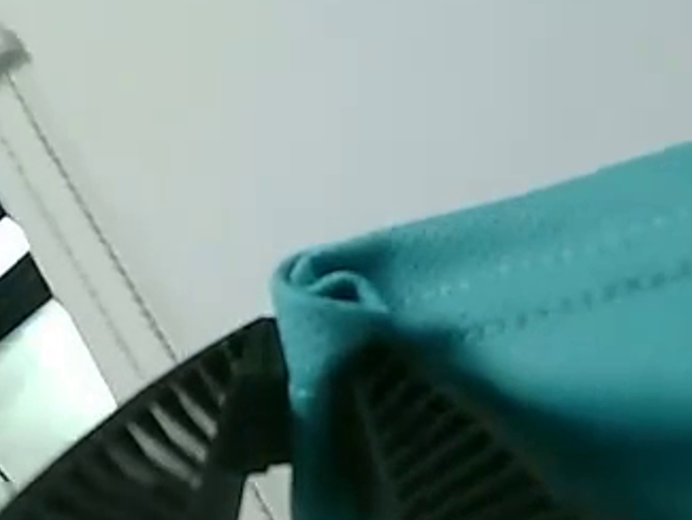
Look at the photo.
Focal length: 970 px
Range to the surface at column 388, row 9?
The depth is 0.316m.

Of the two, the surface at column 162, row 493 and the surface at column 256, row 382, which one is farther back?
It would be the surface at column 256, row 382.

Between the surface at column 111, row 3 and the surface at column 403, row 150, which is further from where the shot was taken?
I'd go with the surface at column 111, row 3.

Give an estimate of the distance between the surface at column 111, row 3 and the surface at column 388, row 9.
That's roughly 0.123m.

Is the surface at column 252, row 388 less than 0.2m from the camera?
Yes

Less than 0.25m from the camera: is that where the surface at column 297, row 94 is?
No

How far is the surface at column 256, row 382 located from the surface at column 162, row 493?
Just about 0.024m.

